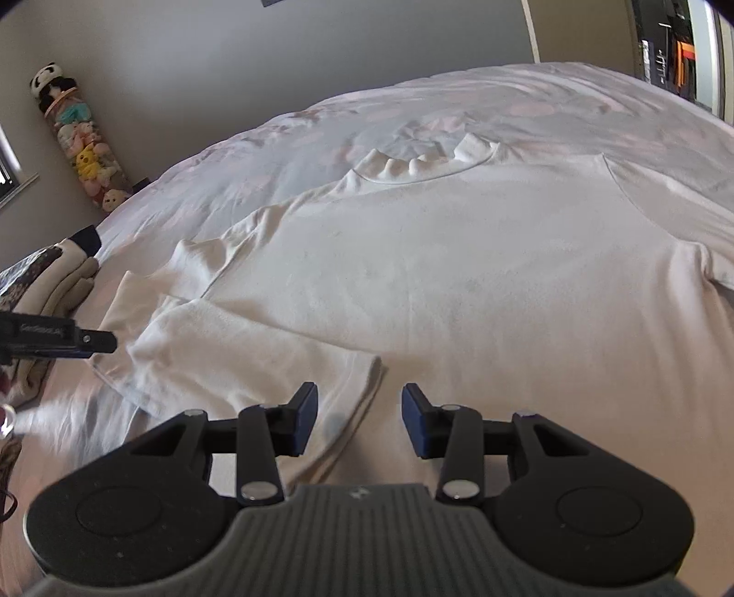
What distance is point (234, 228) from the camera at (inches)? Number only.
15.2
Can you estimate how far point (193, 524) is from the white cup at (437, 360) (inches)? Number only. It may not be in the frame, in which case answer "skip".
skip
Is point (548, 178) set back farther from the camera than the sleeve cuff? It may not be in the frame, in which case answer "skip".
yep
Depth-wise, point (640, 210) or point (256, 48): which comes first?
point (640, 210)
